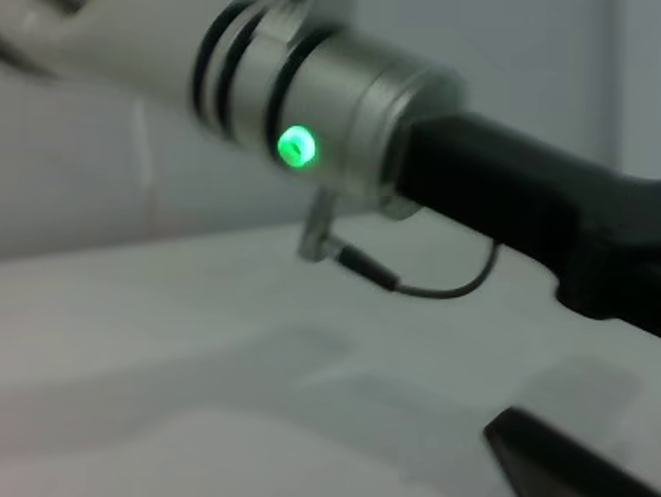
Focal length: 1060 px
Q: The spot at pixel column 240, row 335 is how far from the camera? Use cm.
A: 63
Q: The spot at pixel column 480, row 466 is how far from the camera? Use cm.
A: 49
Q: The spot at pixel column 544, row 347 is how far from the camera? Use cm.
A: 58
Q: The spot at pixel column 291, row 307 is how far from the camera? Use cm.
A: 66
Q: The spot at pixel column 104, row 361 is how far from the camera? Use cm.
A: 63
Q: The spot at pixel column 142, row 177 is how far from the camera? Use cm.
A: 76
